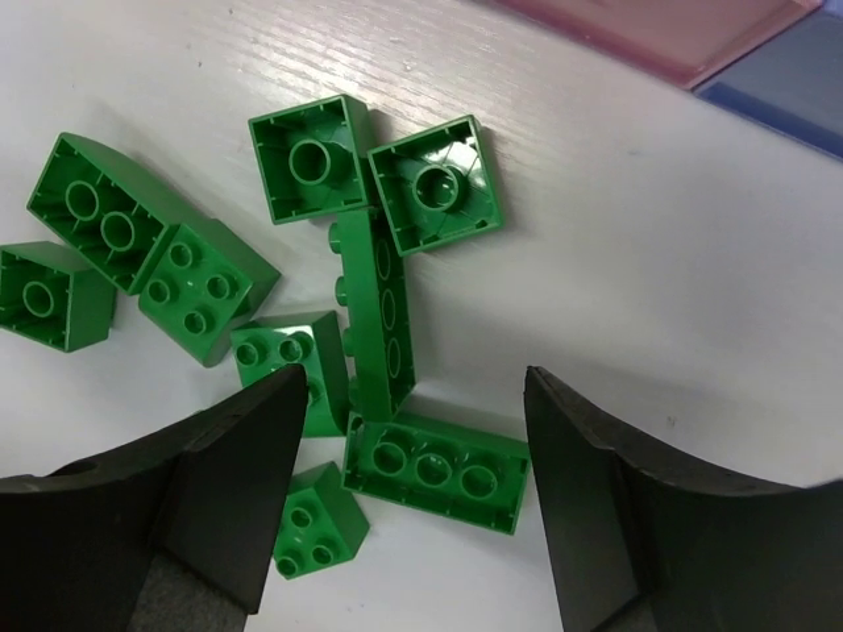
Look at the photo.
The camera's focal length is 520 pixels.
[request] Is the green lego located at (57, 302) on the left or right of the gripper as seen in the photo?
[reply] Left.
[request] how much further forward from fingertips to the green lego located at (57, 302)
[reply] Around 4 cm.
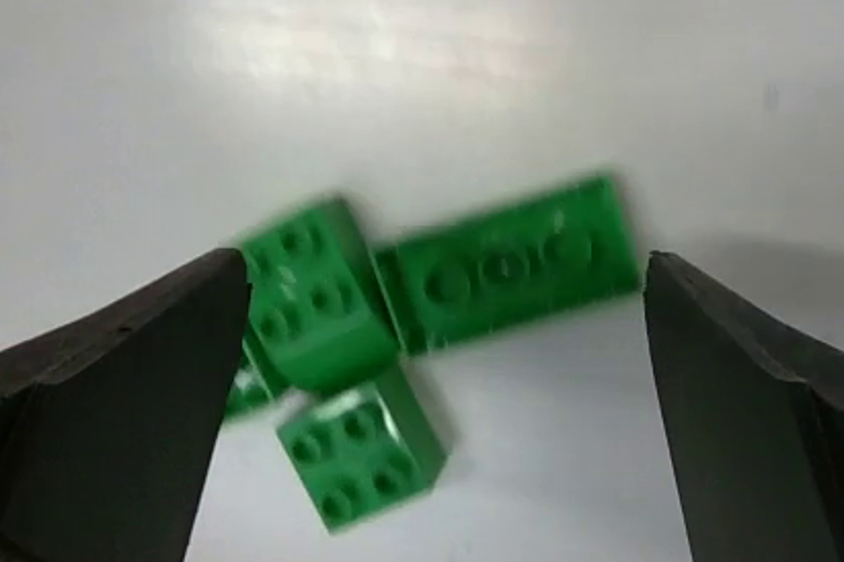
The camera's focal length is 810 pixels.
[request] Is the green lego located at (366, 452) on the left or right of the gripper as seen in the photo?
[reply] Left.
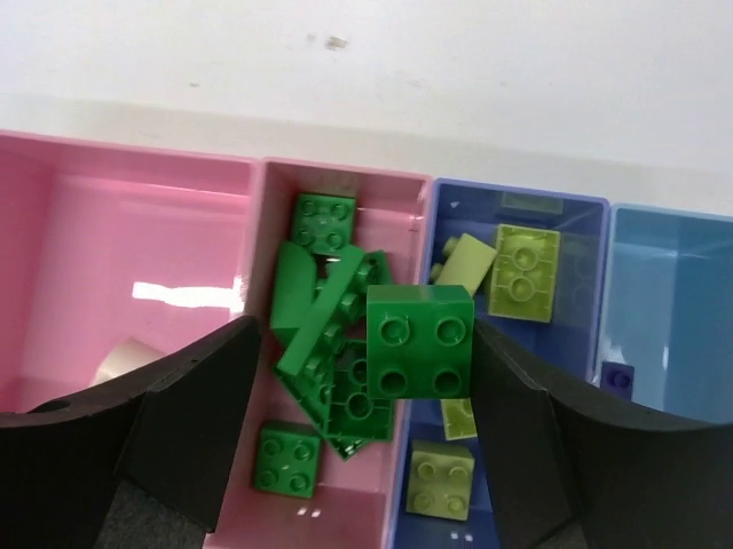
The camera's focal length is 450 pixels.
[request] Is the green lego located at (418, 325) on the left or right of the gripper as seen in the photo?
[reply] Right.
